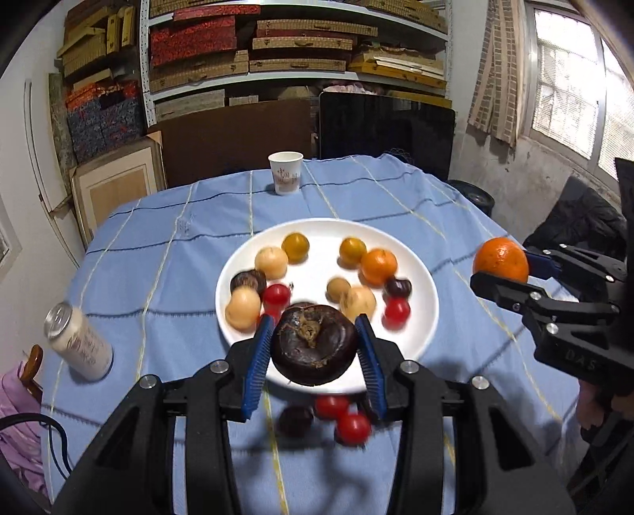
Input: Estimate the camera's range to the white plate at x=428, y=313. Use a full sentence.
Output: The z-distance from the camera to the white plate at x=428, y=313 is 0.246m.
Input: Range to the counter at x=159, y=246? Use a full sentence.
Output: From where the picture was taken, the counter at x=159, y=246 is about 0.376m away.
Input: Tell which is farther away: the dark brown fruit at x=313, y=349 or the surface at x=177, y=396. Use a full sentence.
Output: For the dark brown fruit at x=313, y=349 versus the surface at x=177, y=396, the deeper object is the dark brown fruit at x=313, y=349.
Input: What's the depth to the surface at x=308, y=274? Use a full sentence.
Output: Along the camera's viewing axis, the surface at x=308, y=274 is 0.320m out.
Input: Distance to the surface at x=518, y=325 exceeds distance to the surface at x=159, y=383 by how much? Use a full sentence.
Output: From the viewpoint, the surface at x=518, y=325 is farther than the surface at x=159, y=383 by approximately 0.180m.
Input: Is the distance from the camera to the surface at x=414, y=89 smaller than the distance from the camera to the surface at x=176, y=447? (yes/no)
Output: No.
